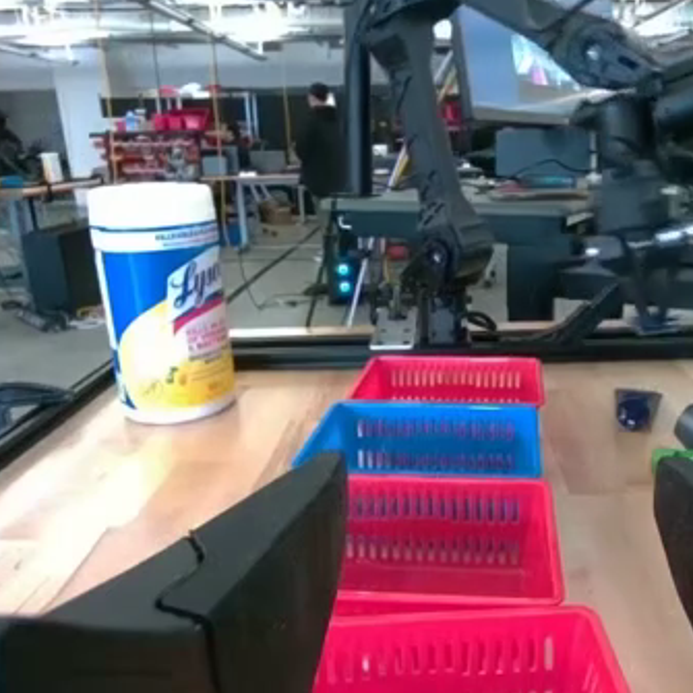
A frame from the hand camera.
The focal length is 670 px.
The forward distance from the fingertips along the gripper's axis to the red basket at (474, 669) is 0.119 meters.
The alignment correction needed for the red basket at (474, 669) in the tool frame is 0.003 meters right and 0.156 meters down.
